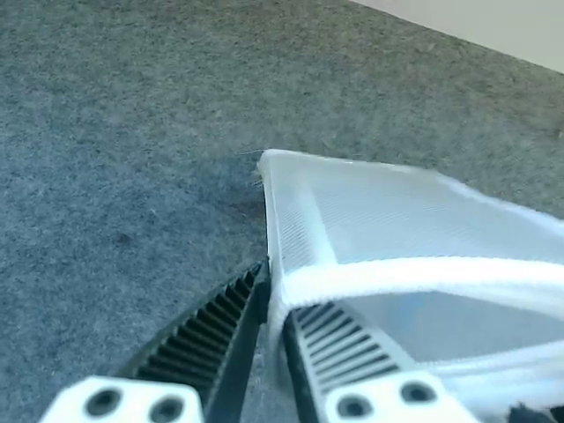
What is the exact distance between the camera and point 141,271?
0.916 ft

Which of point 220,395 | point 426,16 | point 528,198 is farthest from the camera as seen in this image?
point 426,16

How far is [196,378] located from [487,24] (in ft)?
1.62

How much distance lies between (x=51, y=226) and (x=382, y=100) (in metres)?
0.31

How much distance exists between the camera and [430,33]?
1.519 feet

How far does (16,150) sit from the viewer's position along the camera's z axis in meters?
0.33

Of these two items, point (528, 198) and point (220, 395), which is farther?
point (528, 198)

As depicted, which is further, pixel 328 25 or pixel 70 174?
pixel 328 25

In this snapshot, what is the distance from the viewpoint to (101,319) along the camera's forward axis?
26.0cm

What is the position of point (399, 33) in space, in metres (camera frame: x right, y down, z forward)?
(0.136, -0.192, 0.459)

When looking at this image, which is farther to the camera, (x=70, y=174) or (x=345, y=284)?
(x=70, y=174)

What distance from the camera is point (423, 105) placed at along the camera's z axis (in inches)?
15.60

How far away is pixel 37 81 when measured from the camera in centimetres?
37.0

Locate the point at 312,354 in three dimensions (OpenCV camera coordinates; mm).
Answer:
(7, 37, 95)

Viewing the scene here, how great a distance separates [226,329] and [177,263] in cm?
19.2

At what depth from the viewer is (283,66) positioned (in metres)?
0.41

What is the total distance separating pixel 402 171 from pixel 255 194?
0.13m

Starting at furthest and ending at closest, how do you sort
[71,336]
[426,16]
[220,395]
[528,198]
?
1. [426,16]
2. [528,198]
3. [71,336]
4. [220,395]

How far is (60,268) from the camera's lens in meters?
0.28

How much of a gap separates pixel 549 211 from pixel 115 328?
0.35m

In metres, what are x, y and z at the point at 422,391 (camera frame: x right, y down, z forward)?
(0.027, 0.036, 0.077)

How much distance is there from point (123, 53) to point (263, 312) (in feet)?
1.20

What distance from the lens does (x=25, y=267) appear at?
274 mm
